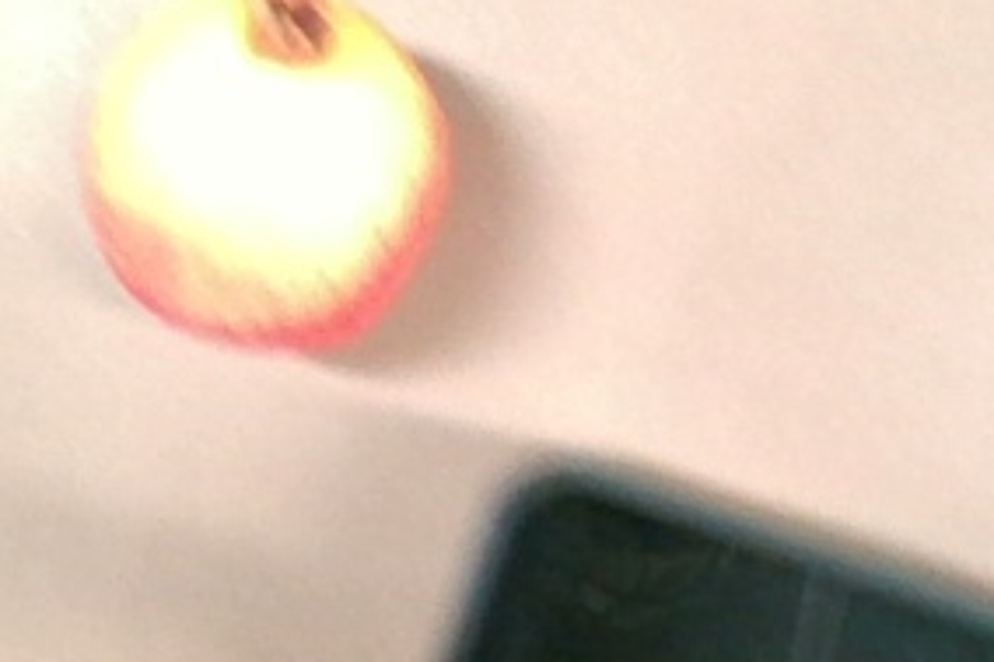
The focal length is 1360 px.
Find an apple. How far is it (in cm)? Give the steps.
Pixel: (271, 138)
Endpoints: (89, 164), (446, 164)
Size in the image = 446 - 89 = 357 px
True size: about 7.3 cm
Depth = focal length * true size / size in the image = 1360 * 7.3 / 357 = 27.8 cm
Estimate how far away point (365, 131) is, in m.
0.27
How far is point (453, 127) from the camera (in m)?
0.33
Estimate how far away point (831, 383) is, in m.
0.32
